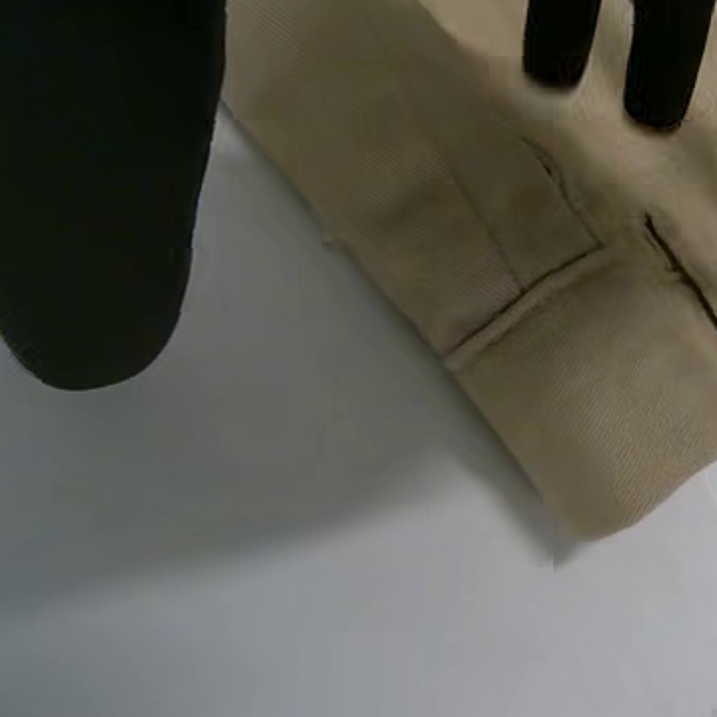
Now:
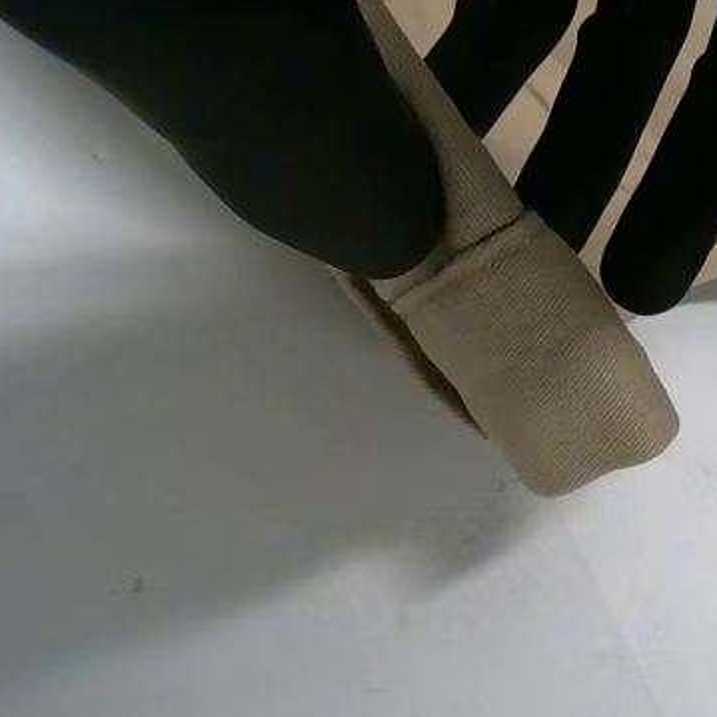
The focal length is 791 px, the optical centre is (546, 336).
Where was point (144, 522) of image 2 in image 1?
[399, 699]
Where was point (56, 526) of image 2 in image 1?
[309, 708]
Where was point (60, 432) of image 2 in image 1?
[309, 582]
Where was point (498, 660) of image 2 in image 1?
out of view
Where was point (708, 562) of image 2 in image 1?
out of view
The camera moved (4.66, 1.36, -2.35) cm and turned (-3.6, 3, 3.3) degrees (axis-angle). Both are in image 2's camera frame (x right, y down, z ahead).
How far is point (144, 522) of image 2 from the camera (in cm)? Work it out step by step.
In image 1: (399, 699)
Lens distortion: small
Without the rotation = (399, 699) rotated by (3.6, -3, -3.3) degrees = (380, 653)
Disparity in x = 380 - 144 = 236 px
Pixels from centre = 380 - 546 = -166 px
Depth = (focal length × move right - pixels from centre × move ahead) / disparity = (791 × 4.66 - (-166) × (-2.35)) / 236 = (3686.06 - 390.1) / 236 = 3295.96 / 236 = 14.0 cm
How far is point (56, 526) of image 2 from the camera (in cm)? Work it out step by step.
In image 1: (309, 708)
Lens distortion: small
Without the rotation = (309, 708) rotated by (3.6, -3, -3.3) degrees = (291, 668)
Disparity in x = 291 - 56 = 235 px
Pixels from centre = 291 - 546 = -255 px
Depth = (focal length × move right - pixels from centre × move ahead) / disparity = (791 × 4.66 - (-255) × (-2.35)) / 235 = (3686.06 - 599.25) / 235 = 3086.81 / 235 = 13.1 cm
